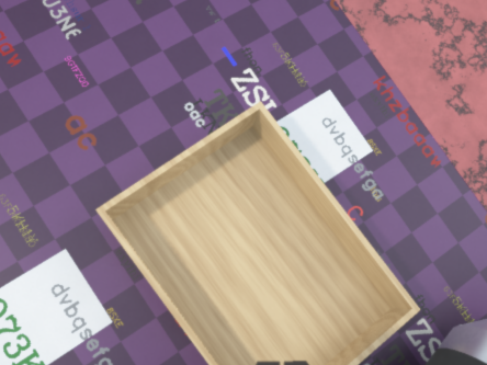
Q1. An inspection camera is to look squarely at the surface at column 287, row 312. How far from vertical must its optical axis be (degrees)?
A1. 0

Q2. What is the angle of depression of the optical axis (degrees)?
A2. 73

